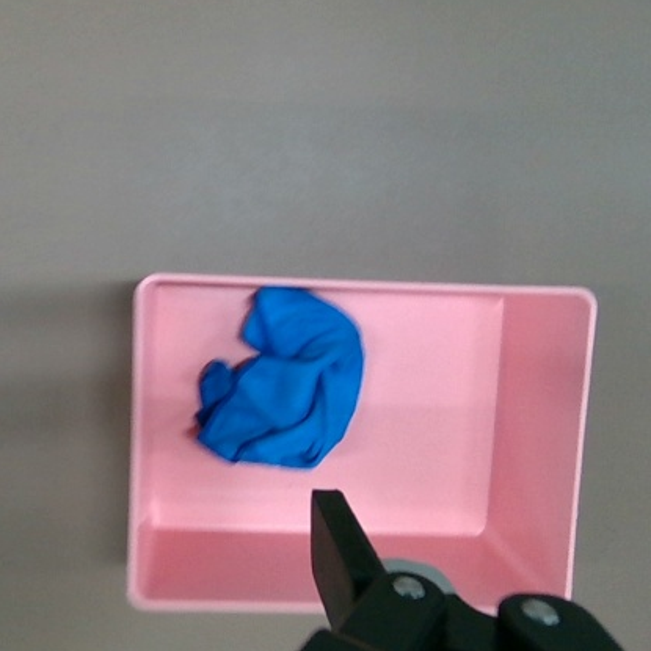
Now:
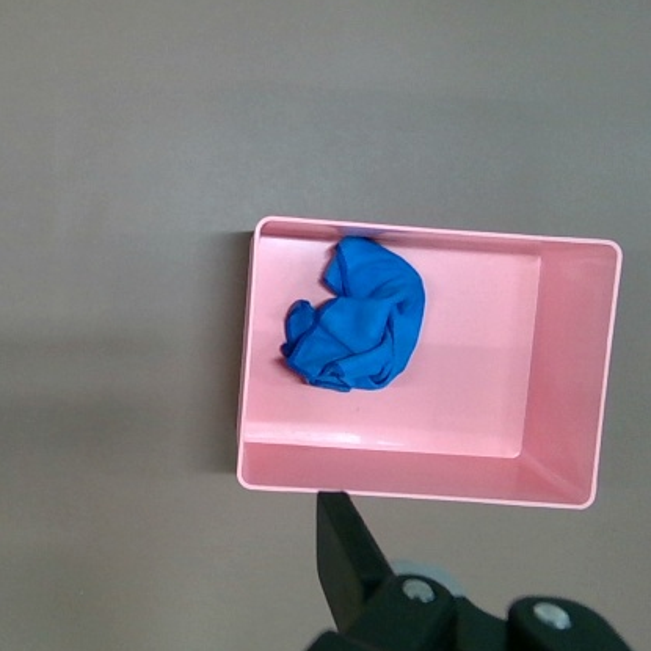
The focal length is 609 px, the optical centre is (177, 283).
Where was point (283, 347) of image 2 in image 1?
[197, 415]
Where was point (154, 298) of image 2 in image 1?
[40, 363]
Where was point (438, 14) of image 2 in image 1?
[371, 8]
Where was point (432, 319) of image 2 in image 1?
[375, 374]
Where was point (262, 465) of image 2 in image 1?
[170, 565]
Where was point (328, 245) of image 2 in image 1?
[246, 294]
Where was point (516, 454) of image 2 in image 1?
[480, 529]
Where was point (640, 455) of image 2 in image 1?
[626, 525]
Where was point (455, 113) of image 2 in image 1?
[396, 128]
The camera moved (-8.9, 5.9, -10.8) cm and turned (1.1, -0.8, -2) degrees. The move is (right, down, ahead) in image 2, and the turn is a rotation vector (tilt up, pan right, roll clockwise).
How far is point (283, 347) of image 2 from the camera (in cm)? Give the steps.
In image 1: (197, 415)
Lens distortion: small
Corrected for the turn = (197, 415) rotated by (-1.1, 0.8, 2) degrees = (201, 428)
Disparity in x = 201 - 283 = -82 px
Pixels from centre = 201 - 177 = 24 px
Depth = (focal length * move right - pixels from centre * move ahead) / disparity = (609 * (-8.9) - 24 * (-10.8)) / (-82) = (-5420.1 - (-259.2)) / (-82) = -5160.9 / (-82) = 62.9 cm
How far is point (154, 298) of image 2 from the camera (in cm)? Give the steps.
In image 1: (40, 363)
Lens distortion: small
Corrected for the turn = (40, 363) rotated by (-1.1, 0.8, 2) degrees = (46, 370)
Disparity in x = 46 - 154 = -108 px
Pixels from centre = 46 - 177 = -131 px
Depth = (focal length * move right - pixels from centre * move ahead) / disparity = (609 * (-8.9) - (-131) * (-10.8)) / (-108) = (-5420.1 - 1414.8) / (-108) = -6834.9 / (-108) = 63.3 cm
